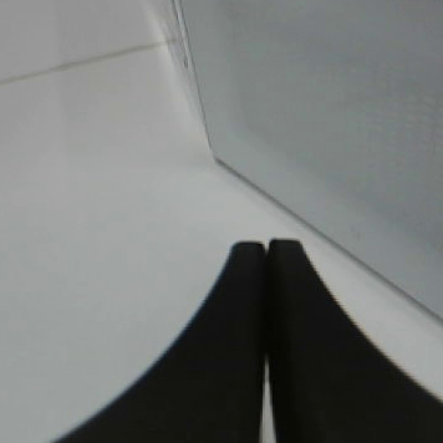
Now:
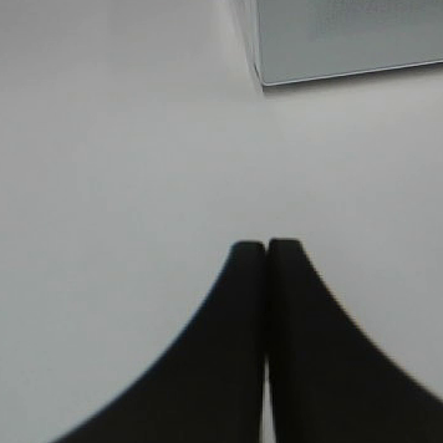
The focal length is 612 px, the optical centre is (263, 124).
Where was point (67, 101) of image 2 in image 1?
[32, 198]
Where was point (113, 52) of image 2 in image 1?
[73, 143]
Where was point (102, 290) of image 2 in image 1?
[93, 387]
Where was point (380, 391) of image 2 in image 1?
on the gripper
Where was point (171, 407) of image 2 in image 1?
on the gripper
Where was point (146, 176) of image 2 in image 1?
[122, 262]
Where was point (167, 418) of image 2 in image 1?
on the gripper
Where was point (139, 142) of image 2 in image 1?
[111, 229]
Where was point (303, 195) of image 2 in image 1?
hidden
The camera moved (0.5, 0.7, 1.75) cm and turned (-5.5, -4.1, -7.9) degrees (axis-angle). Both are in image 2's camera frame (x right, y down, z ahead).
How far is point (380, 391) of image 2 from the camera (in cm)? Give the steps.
Same point in image 1: it moves with the camera, so can't triangulate
Estimated depth: about 6.9 cm
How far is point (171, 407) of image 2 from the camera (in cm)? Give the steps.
Same point in image 1: it moves with the camera, so can't triangulate
Estimated depth: about 6.6 cm
